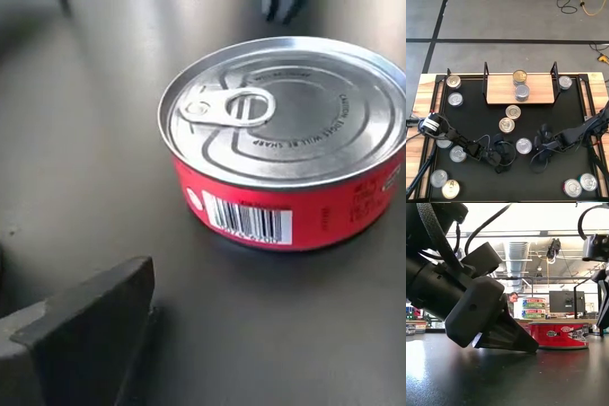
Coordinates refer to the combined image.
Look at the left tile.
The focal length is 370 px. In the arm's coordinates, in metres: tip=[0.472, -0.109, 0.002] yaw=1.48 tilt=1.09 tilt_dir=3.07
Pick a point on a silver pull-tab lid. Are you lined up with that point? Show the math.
Silver pull-tab lid: at (288, 142)
Where the gripper would land, going straight down: (290, 281)
Offset right in the image ≈ 0.000 m
Offset up in the image ≈ 0.029 m
Image right, in the arm's axes = (cos(yaw), sin(yaw)) = (cos(1.48), sin(1.48)) = (0.091, 0.996)
Image up, in the arm's axes = (-sin(yaw), cos(yaw)) = (-0.996, 0.091)
Move = offset right × image right + offset up × image up = 0.000 × (0.091, 0.996) + 0.029 × (-0.996, 0.091) = (-0.029, 0.003) m
New position = tip + move = (0.472, -0.109) + (-0.029, 0.003) = (0.443, -0.106) m
Distance to move = √((-0.029)² + 0.003²) = 0.029 m
Lined up (within 0.02 m)? 0.029 ≥ 0.02, so no
